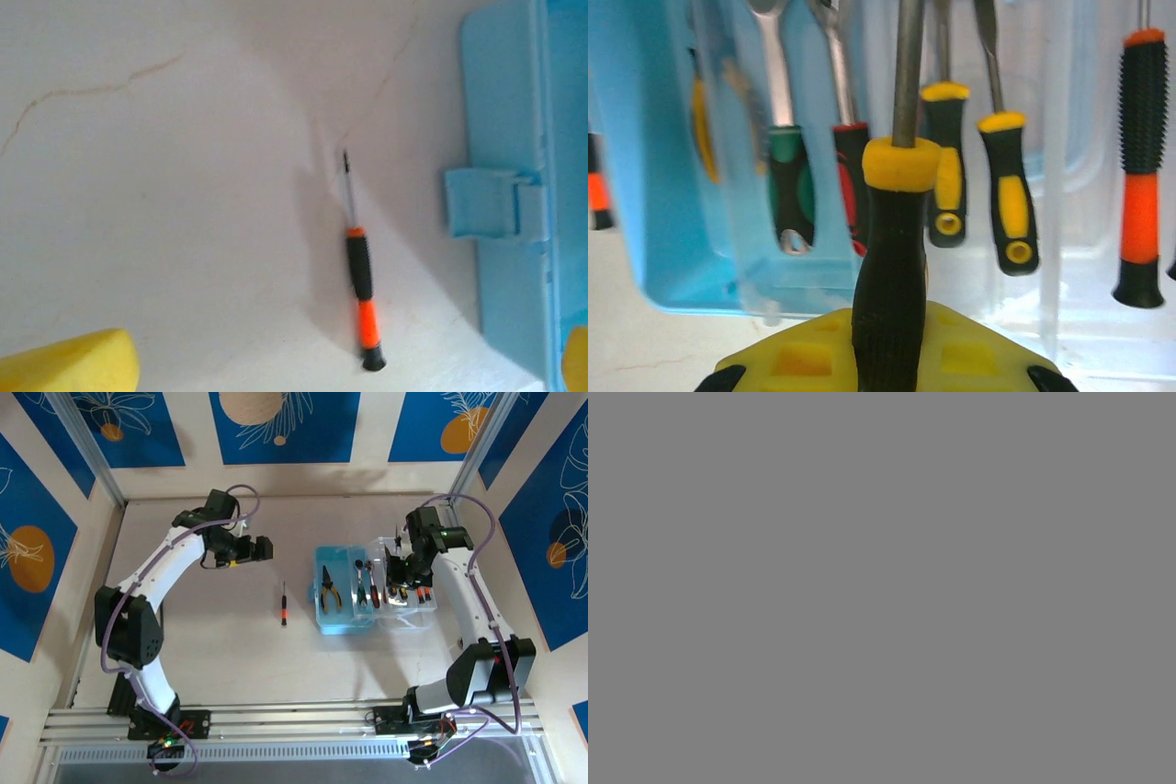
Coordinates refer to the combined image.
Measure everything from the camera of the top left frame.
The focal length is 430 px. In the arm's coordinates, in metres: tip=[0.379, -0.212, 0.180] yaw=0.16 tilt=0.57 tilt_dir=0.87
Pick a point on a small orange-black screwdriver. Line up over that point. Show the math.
Small orange-black screwdriver: pixel (362, 285)
Where the gripper would land: (224, 236)
Gap right in the image ≈ 0.081 m
Gap up in the image ≈ -0.037 m
Image right, in the arm's axes = (cos(yaw), sin(yaw)) = (cos(0.16), sin(0.16)) = (0.987, 0.159)
Image up, in the arm's axes = (-sin(yaw), cos(yaw)) = (-0.159, 0.987)
Move = gap right × image right + gap up × image up = 0.081 × (0.987, 0.159) + (-0.037) × (-0.159, 0.987) = (0.086, -0.024) m
New position = tip + move = (0.379, -0.212) + (0.086, -0.024) = (0.465, -0.236) m
Length of the move = √(0.086² + (-0.024)²) = 0.089 m
Lined up already (within 0.02 m)? 0.089 ≥ 0.02, so no
